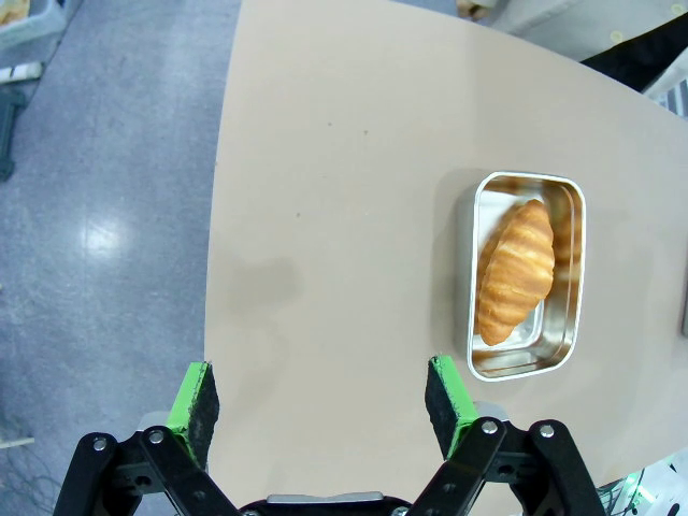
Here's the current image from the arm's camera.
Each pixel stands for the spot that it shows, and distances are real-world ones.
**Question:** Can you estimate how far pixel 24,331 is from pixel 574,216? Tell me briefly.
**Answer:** Just about 167.3 centimeters.

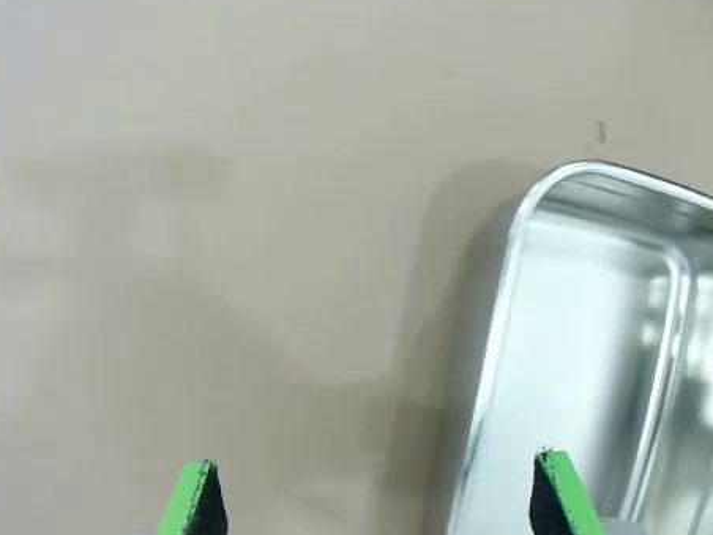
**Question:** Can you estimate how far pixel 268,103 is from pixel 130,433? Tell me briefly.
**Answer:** Just about 13.5 centimeters.

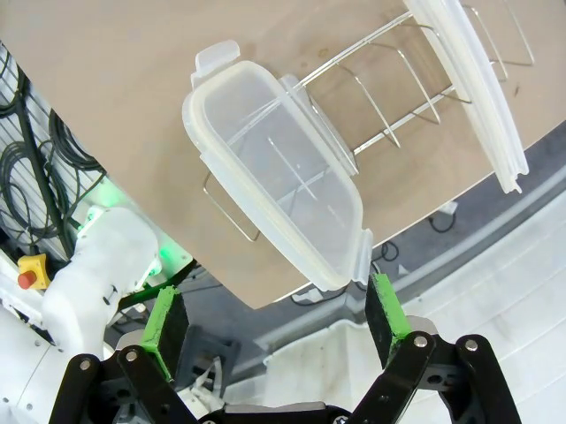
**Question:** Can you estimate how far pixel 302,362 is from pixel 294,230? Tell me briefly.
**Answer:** Just about 154.5 centimeters.

